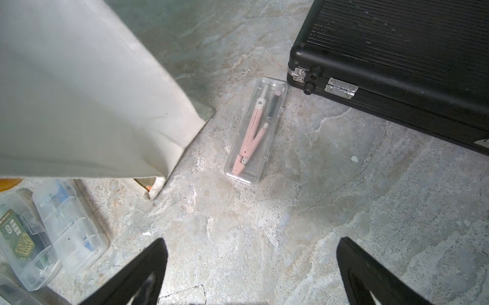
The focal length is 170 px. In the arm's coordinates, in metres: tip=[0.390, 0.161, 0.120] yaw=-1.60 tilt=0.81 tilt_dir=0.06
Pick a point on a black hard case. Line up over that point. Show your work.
Black hard case: pixel (396, 52)
Going straight down, the gripper lands at: (258, 231)
Error right in the picture ≈ 0.153 m
Error up in the picture ≈ 0.174 m
Picture right, in the arm's axes = (cos(yaw), sin(yaw)) = (cos(-1.60), sin(-1.60)) = (-0.029, -1.000)
Picture up, in the arm's axes = (-sin(yaw), cos(yaw)) = (1.000, -0.029)
Move = error right × picture right + error up × picture up = 0.153 × (-0.029, -1.000) + 0.174 × (1.000, -0.029) = (0.170, -0.158) m
New position = tip + move = (0.390, 0.161) + (0.170, -0.158) = (0.560, 0.003) m
Length of the move = √(0.170² + (-0.158)²) = 0.232 m
Lined up to begin with (within 0.02 m)? 0.232 ≥ 0.02, so no
